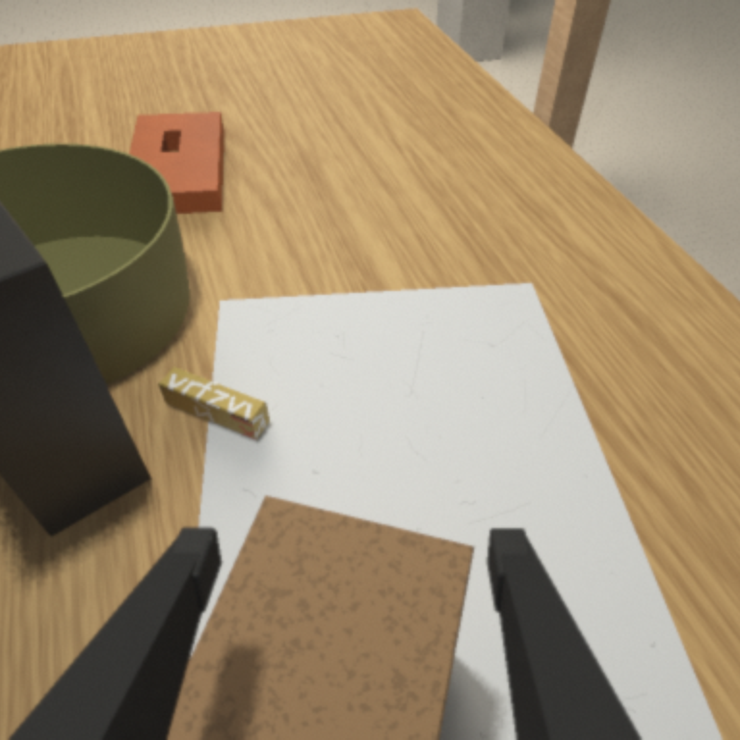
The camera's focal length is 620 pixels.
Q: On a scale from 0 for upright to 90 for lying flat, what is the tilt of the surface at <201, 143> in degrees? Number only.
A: 90
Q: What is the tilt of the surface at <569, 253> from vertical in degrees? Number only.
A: 90
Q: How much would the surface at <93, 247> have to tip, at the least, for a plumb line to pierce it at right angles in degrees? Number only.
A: 0
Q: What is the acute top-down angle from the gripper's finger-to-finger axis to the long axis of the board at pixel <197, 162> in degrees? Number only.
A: 80
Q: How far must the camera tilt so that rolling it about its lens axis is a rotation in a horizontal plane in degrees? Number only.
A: 42
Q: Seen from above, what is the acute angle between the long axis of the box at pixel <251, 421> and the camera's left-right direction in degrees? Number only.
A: 26
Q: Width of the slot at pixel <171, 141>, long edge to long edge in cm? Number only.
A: 1.3
